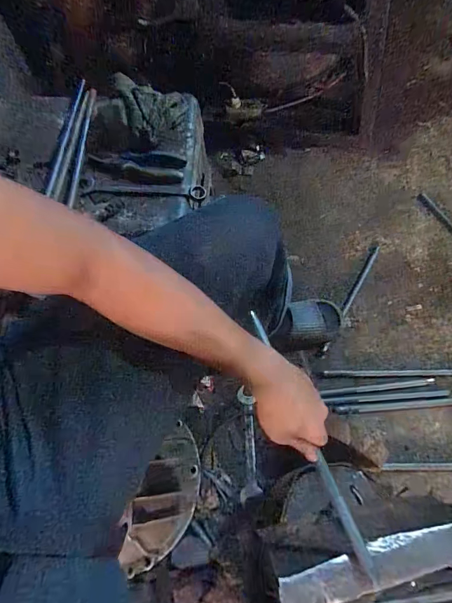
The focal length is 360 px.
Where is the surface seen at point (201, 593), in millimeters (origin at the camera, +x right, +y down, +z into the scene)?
(-45, 543, 734)

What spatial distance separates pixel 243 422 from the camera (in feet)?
2.737

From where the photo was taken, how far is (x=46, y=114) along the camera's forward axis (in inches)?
25.77

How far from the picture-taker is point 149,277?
13.77 inches

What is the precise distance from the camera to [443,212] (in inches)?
38.38

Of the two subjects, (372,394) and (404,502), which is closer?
(404,502)

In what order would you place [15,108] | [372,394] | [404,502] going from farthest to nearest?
1. [372,394]
2. [15,108]
3. [404,502]

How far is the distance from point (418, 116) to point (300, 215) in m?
0.523

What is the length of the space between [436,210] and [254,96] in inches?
24.91

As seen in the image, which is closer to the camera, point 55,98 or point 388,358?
point 55,98

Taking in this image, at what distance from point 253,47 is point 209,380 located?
0.843 m

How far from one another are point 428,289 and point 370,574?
0.692 metres

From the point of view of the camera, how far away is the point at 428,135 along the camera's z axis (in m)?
1.043

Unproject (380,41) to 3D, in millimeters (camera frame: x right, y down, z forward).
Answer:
(394, -666, 834)

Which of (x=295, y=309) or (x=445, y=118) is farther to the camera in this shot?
(x=445, y=118)

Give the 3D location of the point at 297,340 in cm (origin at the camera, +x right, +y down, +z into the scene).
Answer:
(16.7, 8.6, 84.1)

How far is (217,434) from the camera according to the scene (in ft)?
2.721

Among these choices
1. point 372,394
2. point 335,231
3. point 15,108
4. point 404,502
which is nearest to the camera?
point 404,502

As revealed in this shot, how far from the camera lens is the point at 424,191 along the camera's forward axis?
994mm

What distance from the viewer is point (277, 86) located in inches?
39.29

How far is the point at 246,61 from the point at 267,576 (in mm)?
1171

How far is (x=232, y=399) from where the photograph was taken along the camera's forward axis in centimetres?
84.7

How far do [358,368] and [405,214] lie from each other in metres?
0.464
